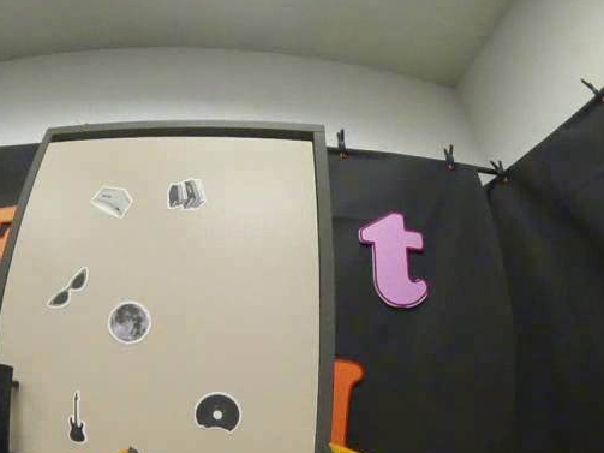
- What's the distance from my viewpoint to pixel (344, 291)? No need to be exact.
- 3ft
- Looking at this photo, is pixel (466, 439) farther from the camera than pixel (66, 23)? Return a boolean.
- false
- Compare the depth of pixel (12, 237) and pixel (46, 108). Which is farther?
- pixel (46, 108)
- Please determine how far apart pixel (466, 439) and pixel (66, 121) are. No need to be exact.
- 7ft
